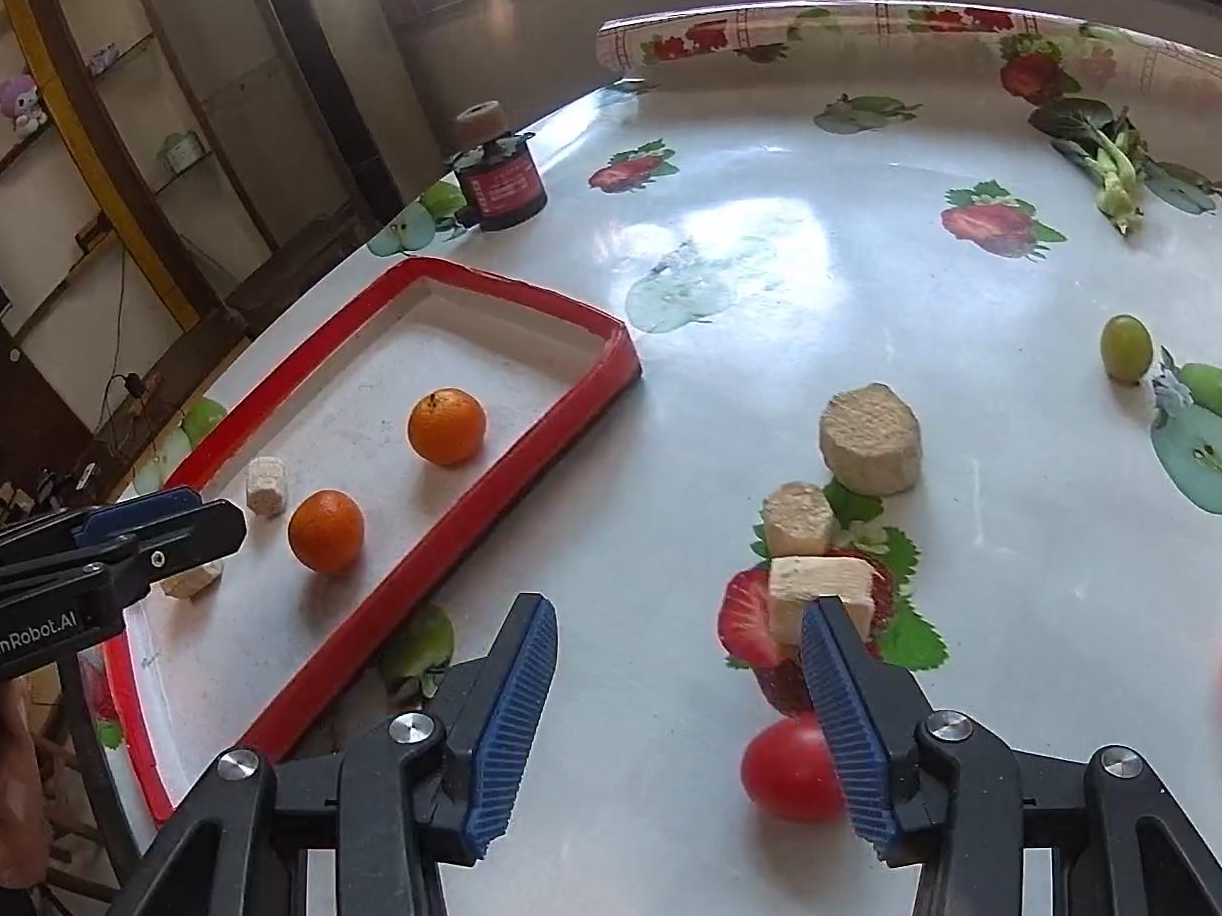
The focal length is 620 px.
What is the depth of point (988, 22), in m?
0.350
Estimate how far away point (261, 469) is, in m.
0.268
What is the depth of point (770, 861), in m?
0.144
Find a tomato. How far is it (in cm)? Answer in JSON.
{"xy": [788, 775], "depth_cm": 14.0}
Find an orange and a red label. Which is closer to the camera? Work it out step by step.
Orange: at (450, 419), depth ≈ 25.1 cm
Red label: at (511, 185), depth ≈ 40.1 cm
Compare the depths: 25.1 < 40.1
Closer to the camera: orange
